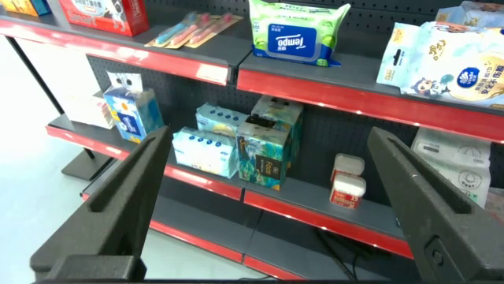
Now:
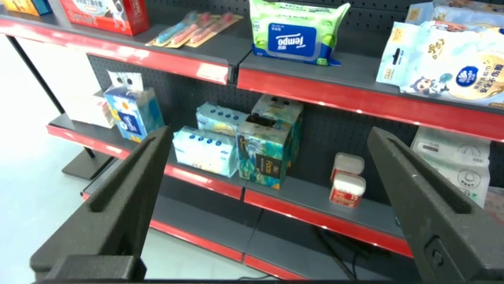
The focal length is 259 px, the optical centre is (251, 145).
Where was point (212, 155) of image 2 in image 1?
[211, 155]
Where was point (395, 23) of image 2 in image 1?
[396, 24]
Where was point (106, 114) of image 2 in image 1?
[106, 115]
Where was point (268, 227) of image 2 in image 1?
[268, 228]
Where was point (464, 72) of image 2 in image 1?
[465, 74]
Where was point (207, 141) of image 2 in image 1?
[207, 142]
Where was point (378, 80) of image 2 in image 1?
[378, 81]
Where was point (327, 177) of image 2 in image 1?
[328, 178]
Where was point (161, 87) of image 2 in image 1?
[161, 87]
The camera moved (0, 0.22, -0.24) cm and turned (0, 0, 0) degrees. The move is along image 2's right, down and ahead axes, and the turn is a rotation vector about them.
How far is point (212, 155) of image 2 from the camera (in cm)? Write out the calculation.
Same point in image 1: (211, 155)
Lens distortion: small
With the camera's turn undone = (211, 155) rotated by (0, 0, 0) degrees = (211, 155)
Disparity in x = 211 - 212 = -1 px, too small to triangulate
Estimated depth ≈ 76.4 cm
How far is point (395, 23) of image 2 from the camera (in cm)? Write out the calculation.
Same point in image 1: (396, 24)
Lens distortion: small
With the camera's turn undone = (396, 24) rotated by (0, 0, 0) degrees = (396, 24)
Disparity in x = 396 - 395 = 1 px, too small to triangulate
Estimated depth ≈ 42.2 cm
